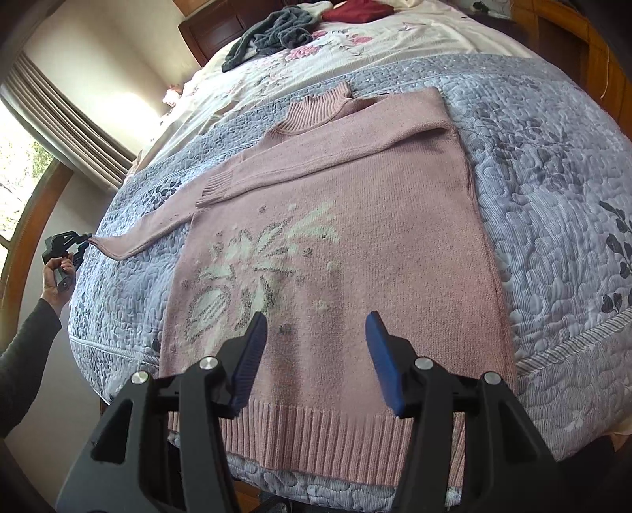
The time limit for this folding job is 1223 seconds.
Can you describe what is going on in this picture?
A garment is laid out on a bed with one sleeve folded across it, while a hand at the left holds a gripper at the end of the other sleeve and another gripper's jaws show in the foreground.

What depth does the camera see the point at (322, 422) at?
7.4 inches

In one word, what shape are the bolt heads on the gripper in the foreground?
Round

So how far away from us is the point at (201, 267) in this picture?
13.5 inches

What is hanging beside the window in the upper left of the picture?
It is a curtain.

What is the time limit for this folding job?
The time limit is 1223 seconds.

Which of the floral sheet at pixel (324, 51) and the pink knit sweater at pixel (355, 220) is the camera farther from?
The floral sheet

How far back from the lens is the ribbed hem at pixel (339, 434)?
6.9 inches

